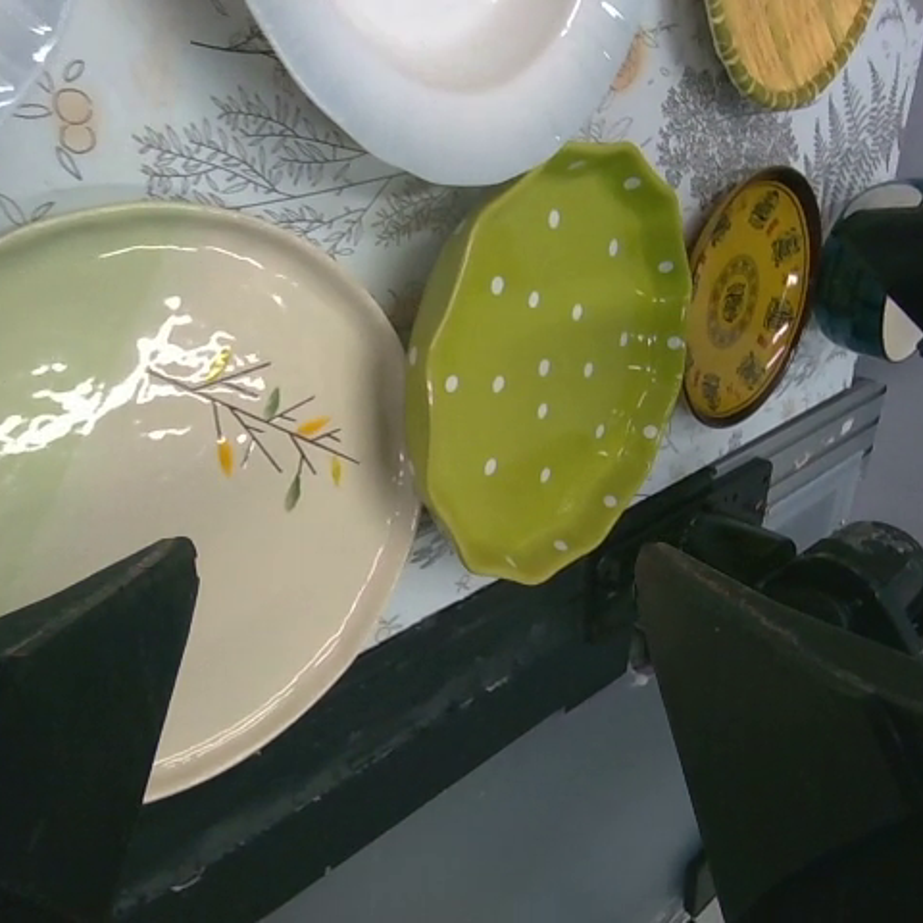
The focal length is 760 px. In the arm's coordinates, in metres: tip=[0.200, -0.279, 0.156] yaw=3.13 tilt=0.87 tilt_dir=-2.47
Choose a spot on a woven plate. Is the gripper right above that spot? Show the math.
Woven plate: pixel (785, 49)
Where the gripper would land: (146, 415)
Gap right in the image ≈ 0.343 m
Gap up in the image ≈ 0.131 m
Image right, in the arm's axes = (cos(yaw), sin(yaw)) = (cos(3.13), sin(3.13)) = (-1.000, 0.012)
Image up, in the arm's axes = (-sin(yaw), cos(yaw)) = (-0.012, -1.000)
Move = gap right * image right + gap up * image up = 0.343 * (-1.000, 0.012) + 0.131 * (-0.012, -1.000) = (-0.345, -0.127) m
Target = tip + move = (0.200, -0.279) + (-0.345, -0.127) = (-0.145, -0.406) m
Length of the move = sqrt((-0.345)^2 + (-0.127)^2) = 0.368 m
Lined up (within 0.02 m)? 0.368 >= 0.02, so no
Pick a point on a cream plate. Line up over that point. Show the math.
Cream plate: pixel (125, 375)
Where the gripper would land: (146, 415)
Gap right in the image ≈ -0.005 m
Gap up in the image ≈ 0.014 m
Image right, in the arm's axes = (cos(yaw), sin(yaw)) = (cos(3.13), sin(3.13)) = (-1.000, 0.012)
Image up, in the arm's axes = (-sin(yaw), cos(yaw)) = (-0.012, -1.000)
Move = gap right * image right + gap up * image up = -0.005 * (-1.000, 0.012) + 0.014 * (-0.012, -1.000) = (0.005, -0.014) m
Target = tip + move = (0.200, -0.279) + (0.005, -0.014) = (0.205, -0.293) m
Length of the move = sqrt(0.005^2 + (-0.014)^2) = 0.015 m
Lined up before the move (within 0.02 m)? 0.015 < 0.02, so yes
